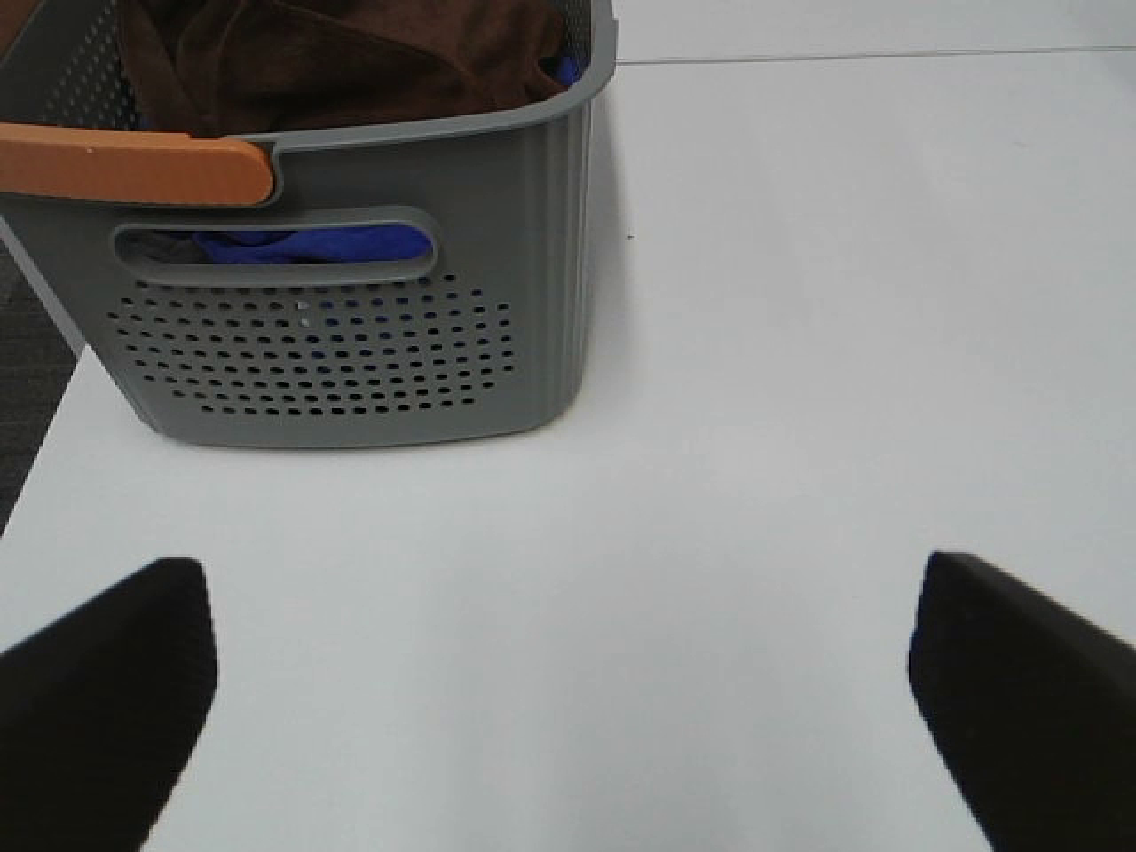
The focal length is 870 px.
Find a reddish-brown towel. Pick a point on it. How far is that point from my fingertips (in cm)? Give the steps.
Where the fingertips would meet: at (563, 617), depth ≈ 12.1 cm
Reddish-brown towel: at (336, 55), depth ≈ 45.4 cm
Ahead = object depth - fingertip depth = 45.4 - 12.1 = 33.3 cm
Right of the fingertips ≈ -11.7 cm
Down from the fingertips ≈ -20.2 cm
Total distance = √(ahead² + right² + down²) = √(33.3² + (-11.7)² + (-20.2)²) = 40.7 cm
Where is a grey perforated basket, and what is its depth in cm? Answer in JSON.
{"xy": [336, 336], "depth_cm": 38.1}
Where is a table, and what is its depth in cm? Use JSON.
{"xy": [799, 355], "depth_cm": 48.7}
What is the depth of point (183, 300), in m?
0.359
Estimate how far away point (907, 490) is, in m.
0.428
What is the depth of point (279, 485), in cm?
43.6
